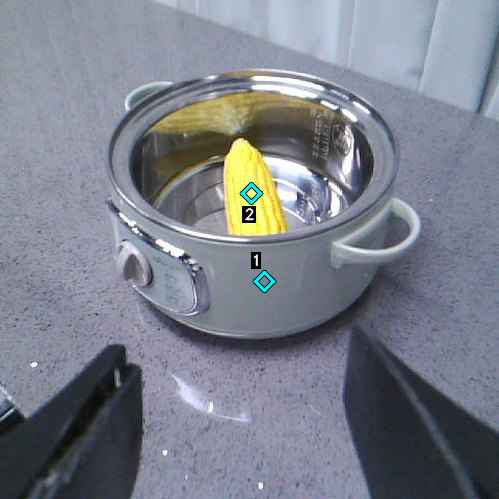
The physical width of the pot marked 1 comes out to 0.22 m.
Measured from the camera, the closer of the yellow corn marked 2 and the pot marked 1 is the pot.
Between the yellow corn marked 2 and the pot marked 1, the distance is 0.10 m.
